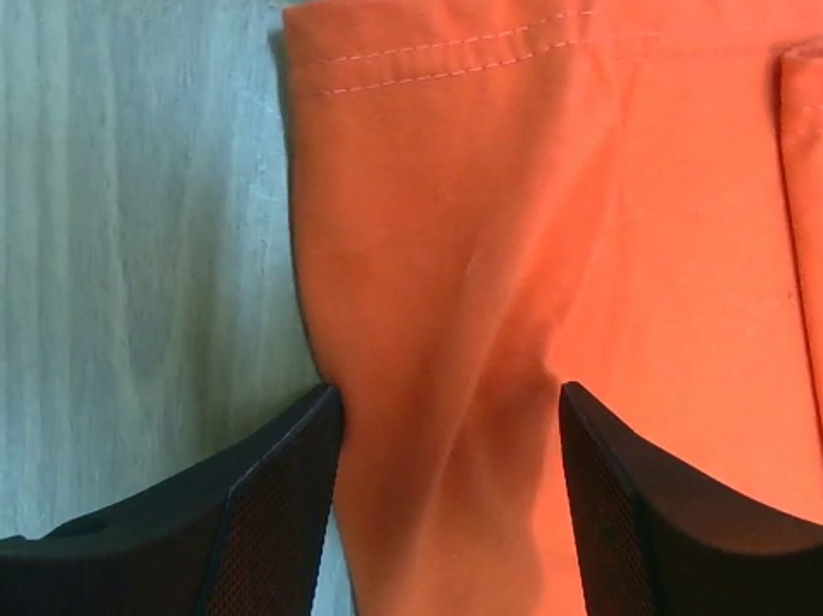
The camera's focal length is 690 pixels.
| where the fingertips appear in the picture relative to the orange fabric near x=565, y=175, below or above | below |
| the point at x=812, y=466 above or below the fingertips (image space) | below |
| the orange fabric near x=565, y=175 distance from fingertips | 0.06 m |
